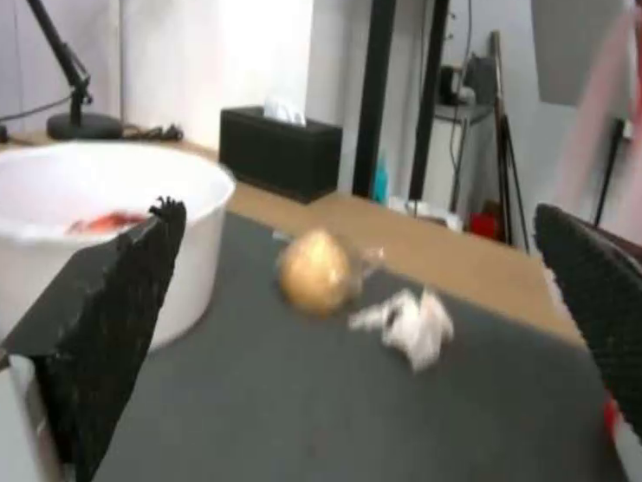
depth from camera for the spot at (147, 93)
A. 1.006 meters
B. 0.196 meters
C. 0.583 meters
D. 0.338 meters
A. 1.006 meters
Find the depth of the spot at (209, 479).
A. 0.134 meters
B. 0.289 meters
B. 0.289 meters
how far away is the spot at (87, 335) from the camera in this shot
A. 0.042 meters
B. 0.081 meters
B. 0.081 meters
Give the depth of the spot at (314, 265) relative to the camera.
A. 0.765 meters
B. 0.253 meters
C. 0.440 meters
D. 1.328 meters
C. 0.440 meters
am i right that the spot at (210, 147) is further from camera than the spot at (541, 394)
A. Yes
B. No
A. Yes
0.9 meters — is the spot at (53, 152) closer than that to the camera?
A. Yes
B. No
A. Yes
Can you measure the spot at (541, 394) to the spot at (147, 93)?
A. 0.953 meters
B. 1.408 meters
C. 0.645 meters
A. 0.953 meters
